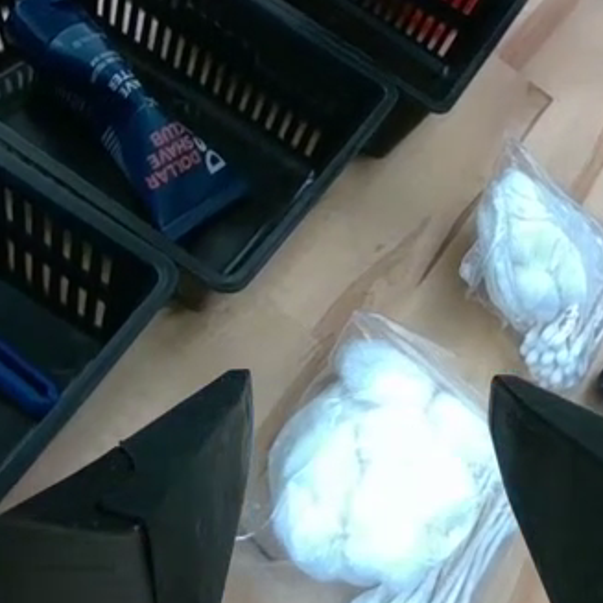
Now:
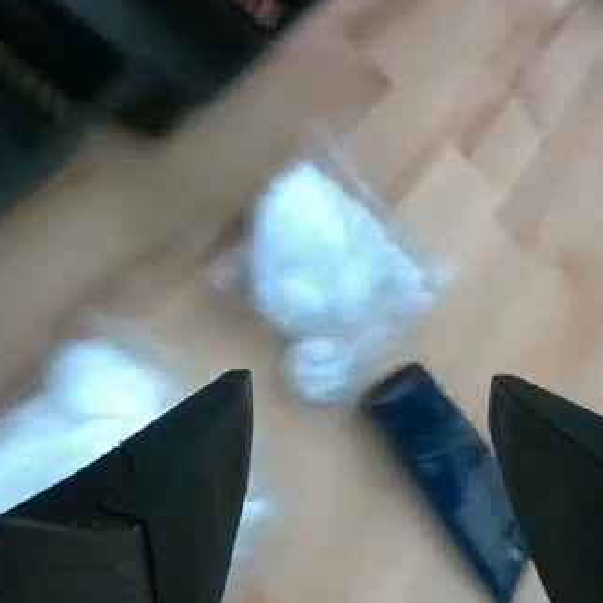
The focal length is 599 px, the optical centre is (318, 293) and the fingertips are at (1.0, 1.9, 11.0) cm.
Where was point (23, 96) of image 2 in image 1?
[275, 135]
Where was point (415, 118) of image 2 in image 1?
[581, 126]
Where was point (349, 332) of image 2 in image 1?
[578, 318]
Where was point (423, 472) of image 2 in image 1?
out of view
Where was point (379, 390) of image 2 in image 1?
out of view
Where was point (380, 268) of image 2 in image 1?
[592, 259]
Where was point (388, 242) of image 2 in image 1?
[594, 235]
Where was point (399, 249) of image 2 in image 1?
out of view
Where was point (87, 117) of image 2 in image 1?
[354, 139]
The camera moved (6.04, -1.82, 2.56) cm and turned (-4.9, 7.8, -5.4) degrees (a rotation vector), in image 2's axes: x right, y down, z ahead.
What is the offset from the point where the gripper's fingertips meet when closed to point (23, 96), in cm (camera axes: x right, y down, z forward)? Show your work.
Same point in image 1: (275, 135)
Lens distortion: small
Without the rotation = (275, 135) rotated by (4.9, -7.8, 5.4) degrees = (208, 68)
Parallax in x = 208 - 23 = 185 px
Pixels from centre = 208 - 318 = -110 px
Depth = (focal length × move right - pixels from centre × move ahead) / parallax = (599 × 6.04 - (-110) × 2.56) / 185 = (3617.96 - (-281.6)) / 185 = 3899.56 / 185 = 21.1 cm
Right of the camera = (x - centre x) × depth / focal length = (23 - 318) × 21.1 / 599 = -10.4 cm
Down from the camera = (y - centre y) × depth / focal length = (96 - 293) × 21.1 / 599 = -6.9 cm
Offset = (right, down, depth) - fingertips = (-10.4, -6.9, 21.1) - (1.0, 1.9, 11.0) = (-11.4, -8.8, 10.1) cm
Between the fingers? no
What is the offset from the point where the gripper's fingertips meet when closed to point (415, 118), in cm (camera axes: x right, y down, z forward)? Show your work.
Same point in image 1: (581, 126)
Lens distortion: small
Without the rotation = (581, 126) rotated by (4.9, -7.8, 5.4) degrees = (510, 101)
Parallax in x = 510 - 415 = 95 px
Pixels from centre = 510 - 318 = 192 px
Depth = (focal length × move right - pixels from centre × move ahead) / parallax = (599 × 6.04 - 192 × 2.56) / 95 = (3617.96 - 491.52) / 95 = 3126.44 / 95 = 32.9 cm
Right of the camera = (x - centre x) × depth / focal length = (415 - 318) × 32.9 / 599 = 5.3 cm
Down from the camera = (y - centre y) × depth / focal length = (118 - 293) × 32.9 / 599 = -9.6 cm
Offset = (right, down, depth) - fingertips = (5.3, -9.6, 32.9) - (1.0, 1.9, 11.0) = (4.3, -11.5, 21.9) cm
Between the fingers? no
